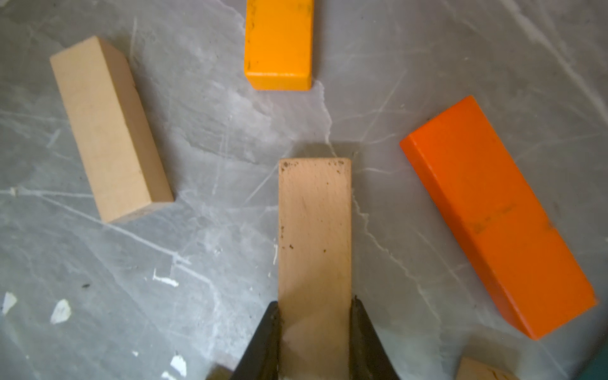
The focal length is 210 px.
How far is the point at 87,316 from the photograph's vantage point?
4.20 inches

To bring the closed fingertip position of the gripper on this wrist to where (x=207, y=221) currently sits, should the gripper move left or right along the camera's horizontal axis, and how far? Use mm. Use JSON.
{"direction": "left", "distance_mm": 52}

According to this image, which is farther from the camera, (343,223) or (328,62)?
(328,62)

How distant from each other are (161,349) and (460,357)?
140 mm

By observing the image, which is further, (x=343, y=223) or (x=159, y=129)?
(x=159, y=129)

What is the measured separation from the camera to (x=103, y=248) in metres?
0.107

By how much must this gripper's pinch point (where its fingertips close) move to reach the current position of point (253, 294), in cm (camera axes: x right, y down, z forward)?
(-2.8, -0.4, 0.7)

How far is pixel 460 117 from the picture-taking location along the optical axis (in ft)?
0.276

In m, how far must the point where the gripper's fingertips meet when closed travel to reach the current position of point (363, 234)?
0.040

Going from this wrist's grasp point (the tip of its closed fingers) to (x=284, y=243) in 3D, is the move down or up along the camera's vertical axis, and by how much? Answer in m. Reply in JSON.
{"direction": "up", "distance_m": 0.031}

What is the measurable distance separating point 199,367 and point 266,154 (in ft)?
0.333

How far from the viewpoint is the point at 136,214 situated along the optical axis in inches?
3.89

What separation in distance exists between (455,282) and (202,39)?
162 millimetres

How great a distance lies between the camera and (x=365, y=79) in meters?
0.101

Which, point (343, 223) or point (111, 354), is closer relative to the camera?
point (343, 223)

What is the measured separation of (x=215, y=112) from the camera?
10.6 cm

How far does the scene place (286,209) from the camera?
0.280 feet

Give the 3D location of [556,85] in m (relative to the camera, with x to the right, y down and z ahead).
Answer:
(0.112, -0.045, 0.097)

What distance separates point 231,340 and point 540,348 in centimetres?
14.1

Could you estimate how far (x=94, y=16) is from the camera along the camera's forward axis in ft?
0.364

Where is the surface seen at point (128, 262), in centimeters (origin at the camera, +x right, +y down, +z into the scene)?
(-9.2, 3.3, 10.6)

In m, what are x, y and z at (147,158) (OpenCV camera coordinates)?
(-0.075, -0.014, 0.097)

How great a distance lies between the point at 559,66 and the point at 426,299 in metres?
0.116

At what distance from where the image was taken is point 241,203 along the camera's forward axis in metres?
0.104

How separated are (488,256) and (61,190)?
0.662 feet
